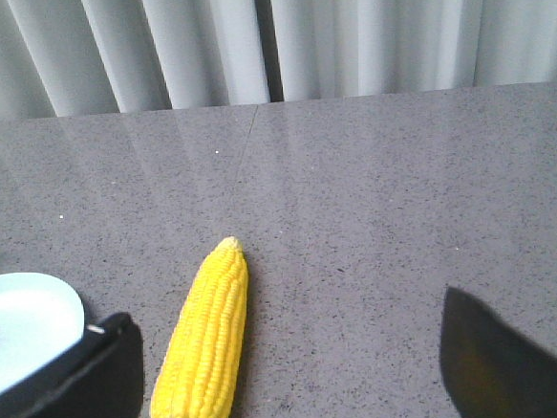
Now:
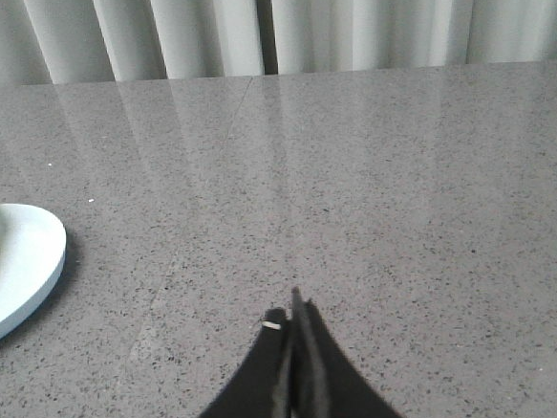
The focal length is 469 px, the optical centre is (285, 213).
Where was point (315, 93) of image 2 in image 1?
[322, 124]
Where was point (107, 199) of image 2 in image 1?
[121, 259]
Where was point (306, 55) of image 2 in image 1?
[311, 80]
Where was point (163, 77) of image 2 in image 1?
[168, 106]
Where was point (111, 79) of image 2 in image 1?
[115, 111]
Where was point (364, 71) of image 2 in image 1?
[371, 96]
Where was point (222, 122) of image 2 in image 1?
[230, 162]
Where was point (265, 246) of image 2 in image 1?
[281, 314]
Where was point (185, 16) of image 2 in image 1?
[188, 47]
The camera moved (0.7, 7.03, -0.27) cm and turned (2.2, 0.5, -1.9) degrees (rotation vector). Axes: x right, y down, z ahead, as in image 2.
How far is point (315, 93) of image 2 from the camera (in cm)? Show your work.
Same point in image 1: (322, 124)
Lens distortion: small
Without the rotation = (322, 124) rotated by (-2.2, -0.5, 1.9) degrees = (320, 144)
Shift in y = 144 - 93 = 51 px
Pixels from centre = 144 - 213 = -69 px
Depth = (focal length × move down - pixels from centre × move ahead) / shift = (469 × 7.03 - (-69) × (-0.27)) / 51 = (3297.07 - 18.63) / 51 = 3278.44 / 51 = 64.3 cm
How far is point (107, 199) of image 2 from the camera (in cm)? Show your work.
Same point in image 1: (121, 259)
Lens distortion: small
Without the rotation = (121, 259) rotated by (-2.2, -0.5, 1.9) degrees = (114, 272)
Shift in y = 272 - 199 = 73 px
Pixels from centre = 272 - 213 = 59 px
Depth = (focal length × move down - pixels from centre × move ahead) / shift = (469 × 7.03 - 59 × (-0.27)) / 73 = (3297.07 - (-15.93)) / 73 = 3313 / 73 = 45.4 cm
